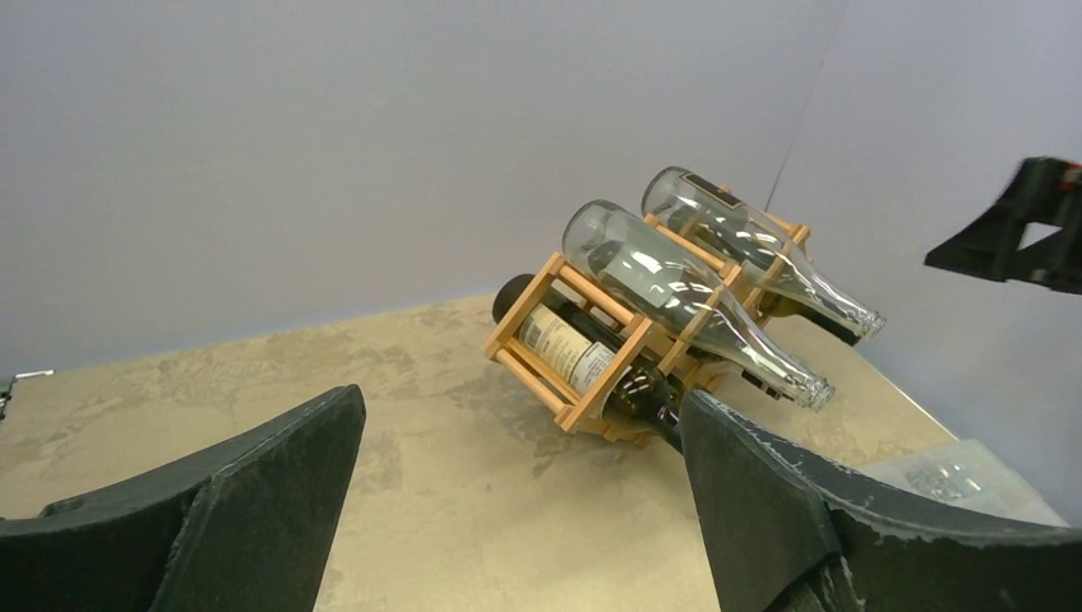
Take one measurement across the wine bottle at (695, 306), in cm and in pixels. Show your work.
Actual size ~ 30.6 cm
Edge pixels: (572, 218), (826, 400)
Size in the image = sqrt((826 - 572)**2 + (400 - 218)**2) = 312 px
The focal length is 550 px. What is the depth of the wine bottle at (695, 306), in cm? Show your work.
Distance = focal length * actual size / size in the image = 550 * 30.6 / 312 = 53.9 cm
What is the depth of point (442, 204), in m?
0.77
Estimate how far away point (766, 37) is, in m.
0.82
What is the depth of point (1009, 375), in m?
0.72
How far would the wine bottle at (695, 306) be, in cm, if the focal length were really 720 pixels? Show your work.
Distance = focal length * actual size / size in the image = 720 * 30.6 / 312 = 70.6 cm
